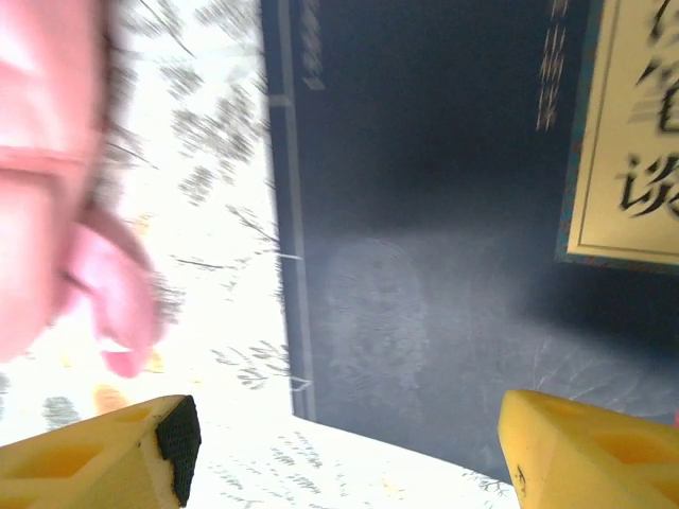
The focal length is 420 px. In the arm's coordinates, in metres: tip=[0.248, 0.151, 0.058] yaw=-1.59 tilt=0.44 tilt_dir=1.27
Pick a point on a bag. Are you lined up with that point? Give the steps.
Bag: pixel (42, 191)
Going straight down, the gripper lands at: (408, 317)
Error right in the image ≈ -0.120 m
Error up in the image ≈ 0.041 m
Image right, in the arm's axes = (cos(yaw), sin(yaw)) = (cos(-1.59), sin(-1.59)) = (-0.019, -1.000)
Image up, in the arm's axes = (-sin(yaw), cos(yaw)) = (1.000, -0.019)
Move = error right × image right + error up × image up = -0.120 × (-0.019, -1.000) + 0.041 × (1.000, -0.019) = (0.043, 0.119) m
Target = tip + move = (0.248, 0.151) + (0.043, 0.119) = (0.291, 0.270) m
Distance to move = √(0.043² + 0.119²) = 0.127 m
Lined up (within 0.02 m)? 0.127 ≥ 0.02, so no
